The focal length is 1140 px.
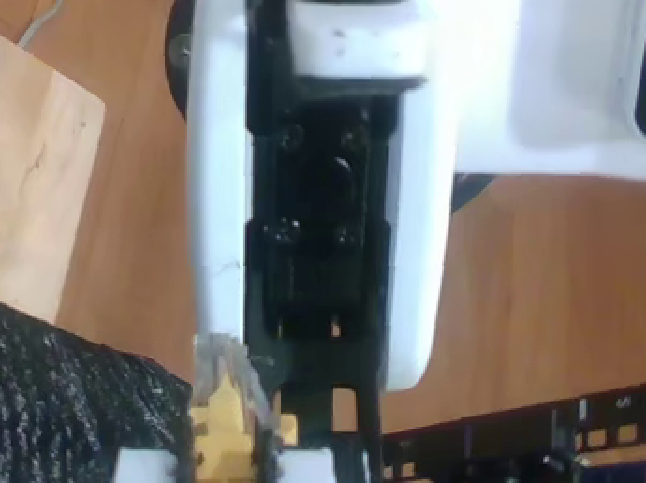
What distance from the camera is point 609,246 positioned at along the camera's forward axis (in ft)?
8.28

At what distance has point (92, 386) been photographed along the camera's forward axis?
0.56 metres

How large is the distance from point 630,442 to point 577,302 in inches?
73.89

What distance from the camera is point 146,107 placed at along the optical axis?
5.767ft

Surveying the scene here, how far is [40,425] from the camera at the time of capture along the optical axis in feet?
1.74

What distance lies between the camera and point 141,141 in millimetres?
1730

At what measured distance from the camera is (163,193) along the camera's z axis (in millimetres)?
1740

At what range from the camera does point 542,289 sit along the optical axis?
2.30 m

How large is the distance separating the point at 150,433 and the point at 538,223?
1838 millimetres

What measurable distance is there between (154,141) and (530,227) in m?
0.89

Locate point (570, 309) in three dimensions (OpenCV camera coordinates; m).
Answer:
(0.497, 0.138, 2.359)

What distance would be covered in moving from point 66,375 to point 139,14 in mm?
1328

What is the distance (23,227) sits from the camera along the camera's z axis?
66.5 centimetres

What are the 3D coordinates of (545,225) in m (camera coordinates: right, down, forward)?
(0.450, -0.033, 2.365)

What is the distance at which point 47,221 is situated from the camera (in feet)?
2.23

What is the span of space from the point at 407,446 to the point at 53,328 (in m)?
0.21

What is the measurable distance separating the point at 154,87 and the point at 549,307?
0.96m

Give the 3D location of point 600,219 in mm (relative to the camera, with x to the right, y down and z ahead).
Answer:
(594, -47, 2521)
